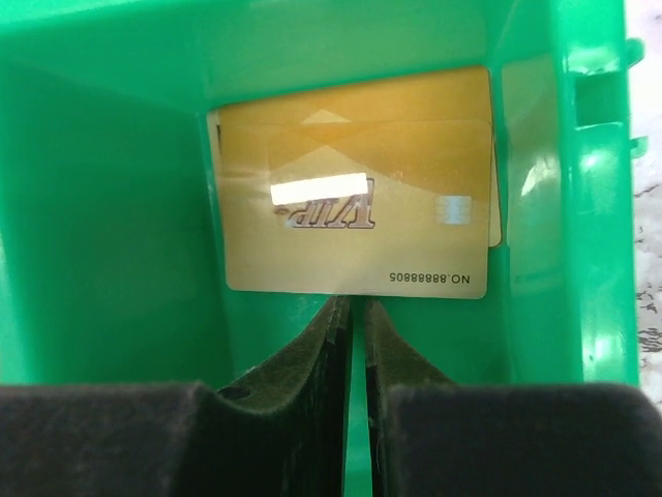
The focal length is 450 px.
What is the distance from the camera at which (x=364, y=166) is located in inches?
5.56

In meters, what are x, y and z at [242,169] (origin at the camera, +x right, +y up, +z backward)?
(-0.029, 0.026, -0.152)

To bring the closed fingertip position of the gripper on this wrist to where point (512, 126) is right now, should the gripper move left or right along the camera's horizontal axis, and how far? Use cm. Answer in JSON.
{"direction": "right", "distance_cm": 3.9}

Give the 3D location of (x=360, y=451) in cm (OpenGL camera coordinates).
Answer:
(1.1, -7.3, -16.0)

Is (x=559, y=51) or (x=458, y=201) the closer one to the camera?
(x=559, y=51)

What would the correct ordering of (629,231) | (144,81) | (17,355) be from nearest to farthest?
(629,231) < (17,355) < (144,81)

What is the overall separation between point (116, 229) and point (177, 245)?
0.079 feet

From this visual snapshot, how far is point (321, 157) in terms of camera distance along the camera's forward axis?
144 mm

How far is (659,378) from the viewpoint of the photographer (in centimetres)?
13.4

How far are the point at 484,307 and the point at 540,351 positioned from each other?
4.0cm

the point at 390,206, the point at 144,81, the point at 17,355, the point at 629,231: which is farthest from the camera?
the point at 390,206

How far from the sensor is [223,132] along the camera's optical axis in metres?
0.151

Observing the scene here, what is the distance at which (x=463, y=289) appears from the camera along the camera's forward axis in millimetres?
138

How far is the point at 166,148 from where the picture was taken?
5.41 inches

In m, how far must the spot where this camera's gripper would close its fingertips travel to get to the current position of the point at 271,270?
0.032

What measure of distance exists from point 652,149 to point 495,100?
0.166 ft

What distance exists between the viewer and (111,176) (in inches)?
4.62

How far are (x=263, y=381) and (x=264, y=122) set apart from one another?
0.303 feet

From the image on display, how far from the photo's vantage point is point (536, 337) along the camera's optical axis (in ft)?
0.348

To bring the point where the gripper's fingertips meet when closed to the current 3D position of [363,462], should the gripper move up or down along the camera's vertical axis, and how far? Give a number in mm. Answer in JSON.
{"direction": "down", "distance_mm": 57}

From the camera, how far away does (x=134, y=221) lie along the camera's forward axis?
4.89 inches

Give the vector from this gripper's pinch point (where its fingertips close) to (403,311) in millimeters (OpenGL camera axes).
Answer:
(16, -1, 0)

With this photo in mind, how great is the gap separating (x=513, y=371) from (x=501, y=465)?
0.122 metres

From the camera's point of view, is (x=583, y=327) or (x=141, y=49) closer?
(x=583, y=327)

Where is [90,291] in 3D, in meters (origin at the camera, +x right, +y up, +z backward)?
(-0.056, -0.010, -0.109)

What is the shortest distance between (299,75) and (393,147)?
0.114 ft

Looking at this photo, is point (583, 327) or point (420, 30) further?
point (420, 30)
